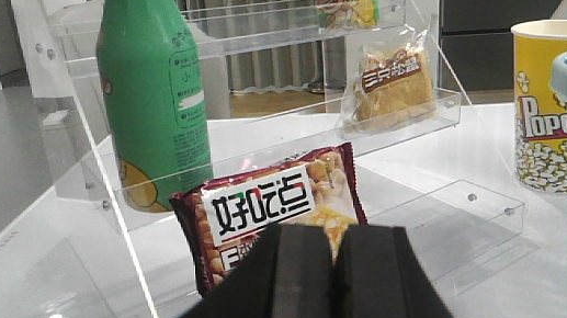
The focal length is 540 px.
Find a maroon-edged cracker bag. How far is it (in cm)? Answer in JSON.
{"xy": [275, 215], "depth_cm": 37.2}
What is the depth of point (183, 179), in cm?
37.3
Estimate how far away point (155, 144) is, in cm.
36.3
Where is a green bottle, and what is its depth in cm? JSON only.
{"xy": [150, 89], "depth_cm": 35.2}
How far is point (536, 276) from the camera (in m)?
0.457
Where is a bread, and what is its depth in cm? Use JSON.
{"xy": [393, 83], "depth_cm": 49.3}
